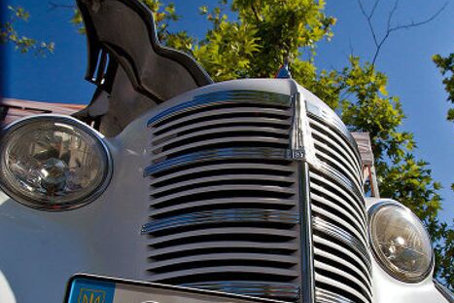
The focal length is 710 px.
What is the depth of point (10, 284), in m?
0.929
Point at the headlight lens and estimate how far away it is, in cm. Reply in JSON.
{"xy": [52, 163], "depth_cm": 111.2}
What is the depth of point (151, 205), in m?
1.167
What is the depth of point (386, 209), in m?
1.453
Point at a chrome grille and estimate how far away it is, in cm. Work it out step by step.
Pixel: (258, 201)
Endpoints: (149, 125), (370, 277)
Span in pixels = √((370 - 149)² + (277 - 125)²) = 268 px
True span ≈ 44.0 cm
Distance = focal length · true span / span in pixels = 710 · 44.0 / 268 = 116.6 cm
